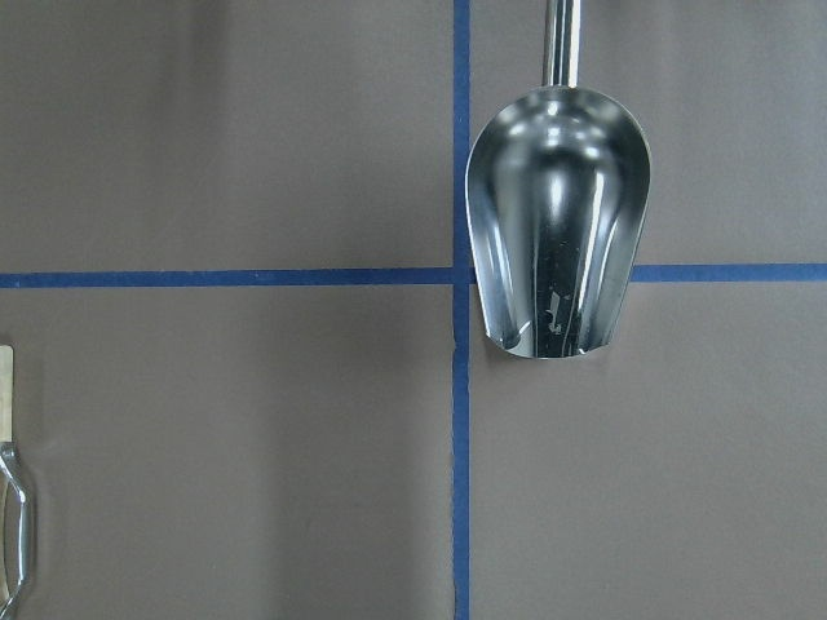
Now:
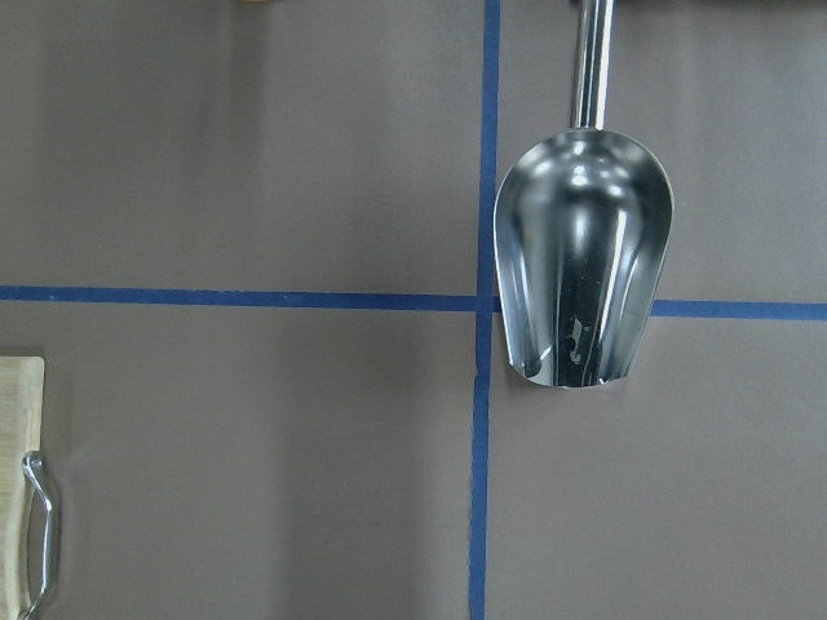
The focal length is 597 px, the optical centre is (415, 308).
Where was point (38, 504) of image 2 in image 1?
[11, 495]
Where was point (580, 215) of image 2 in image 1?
[556, 178]
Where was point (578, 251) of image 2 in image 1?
[555, 217]
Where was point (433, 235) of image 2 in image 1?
[406, 206]
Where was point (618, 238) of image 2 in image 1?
[596, 202]
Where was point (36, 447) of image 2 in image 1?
[8, 438]
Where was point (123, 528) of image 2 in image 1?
[100, 517]
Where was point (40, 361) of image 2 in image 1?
[8, 349]
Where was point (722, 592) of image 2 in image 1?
[712, 562]
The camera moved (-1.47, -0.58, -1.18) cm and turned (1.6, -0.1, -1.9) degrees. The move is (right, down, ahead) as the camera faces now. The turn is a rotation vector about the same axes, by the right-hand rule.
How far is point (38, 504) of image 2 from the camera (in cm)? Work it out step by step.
Match in image 1: (11, 495)
Lens distortion: small
Corrected for the turn = (11, 495) rotated by (-1.6, 0.1, 1.9) degrees = (3, 500)
Disparity in x = 3 - 38 = -35 px
Pixels from centre = 3 - 415 = -412 px
Depth = (focal length * move right - pixels from centre * move ahead) / disparity = (597 * (-1.47) - (-412) * (-1.18)) / (-35) = (-877.59 - 486.16) / (-35) = -1363.75 / (-35) = 39.0 cm
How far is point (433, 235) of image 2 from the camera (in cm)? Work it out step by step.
Match in image 1: (406, 206)
Lens distortion: small
Corrected for the turn = (406, 206) rotated by (-1.6, 0.1, 1.9) degrees = (410, 223)
Disparity in x = 410 - 433 = -23 px
Pixels from centre = 410 - 415 = -5 px
Depth = (focal length * move right - pixels from centre * move ahead) / disparity = (597 * (-1.47) - (-5) * (-1.18)) / (-23) = (-877.59 - 5.9) / (-23) = -883.49 / (-23) = 38.4 cm
